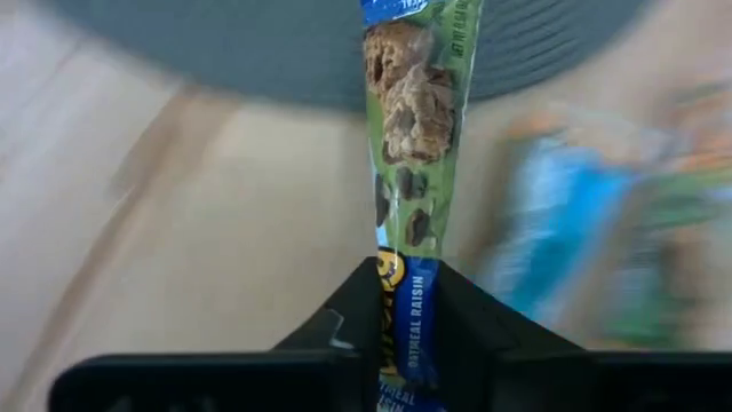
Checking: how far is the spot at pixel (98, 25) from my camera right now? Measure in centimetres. approx. 12.5cm
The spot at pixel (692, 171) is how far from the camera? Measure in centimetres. approx. 14.0cm
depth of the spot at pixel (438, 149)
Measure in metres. approx. 0.089m
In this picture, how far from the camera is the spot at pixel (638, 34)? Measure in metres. approx. 0.162m
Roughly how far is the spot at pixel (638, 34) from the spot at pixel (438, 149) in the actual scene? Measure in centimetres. approx. 14.0cm
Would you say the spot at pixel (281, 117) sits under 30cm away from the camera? yep
